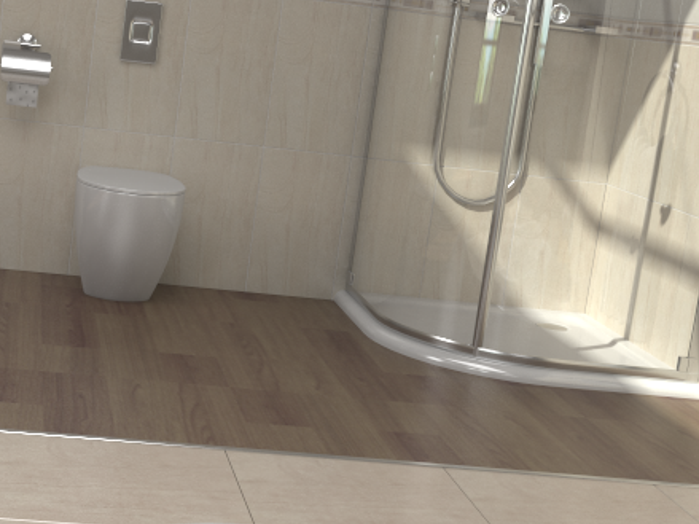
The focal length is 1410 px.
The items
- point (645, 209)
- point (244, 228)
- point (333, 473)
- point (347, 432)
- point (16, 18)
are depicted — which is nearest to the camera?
point (333, 473)

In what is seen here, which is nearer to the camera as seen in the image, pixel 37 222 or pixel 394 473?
pixel 394 473

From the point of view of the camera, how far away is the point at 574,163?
406 cm

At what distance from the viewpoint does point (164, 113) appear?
183 inches

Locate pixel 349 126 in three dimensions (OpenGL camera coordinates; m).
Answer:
(0.00, 0.46, -4.78)

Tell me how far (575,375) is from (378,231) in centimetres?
79

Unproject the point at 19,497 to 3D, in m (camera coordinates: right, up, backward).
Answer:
(-0.62, -0.45, -2.64)

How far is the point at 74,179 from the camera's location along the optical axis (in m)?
4.61

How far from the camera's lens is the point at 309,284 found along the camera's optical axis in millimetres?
4860

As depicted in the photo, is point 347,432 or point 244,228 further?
point 244,228

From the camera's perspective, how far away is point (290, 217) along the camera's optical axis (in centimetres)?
480

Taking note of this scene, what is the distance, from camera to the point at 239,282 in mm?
4805

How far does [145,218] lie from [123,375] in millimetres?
744

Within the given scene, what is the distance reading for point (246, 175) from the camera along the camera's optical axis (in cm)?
474

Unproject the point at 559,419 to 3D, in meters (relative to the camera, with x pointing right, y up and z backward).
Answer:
(0.54, -0.41, -3.79)

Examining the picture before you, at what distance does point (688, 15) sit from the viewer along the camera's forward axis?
13.2 ft

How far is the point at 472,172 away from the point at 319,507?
5.02ft

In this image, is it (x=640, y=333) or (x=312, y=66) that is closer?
(x=640, y=333)

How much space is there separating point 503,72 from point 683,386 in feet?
3.47

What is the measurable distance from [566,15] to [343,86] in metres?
1.02

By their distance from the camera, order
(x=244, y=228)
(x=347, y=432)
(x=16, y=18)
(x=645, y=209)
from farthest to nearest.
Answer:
(x=244, y=228), (x=16, y=18), (x=645, y=209), (x=347, y=432)

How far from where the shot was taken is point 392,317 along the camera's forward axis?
172 inches

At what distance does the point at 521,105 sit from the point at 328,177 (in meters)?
0.95
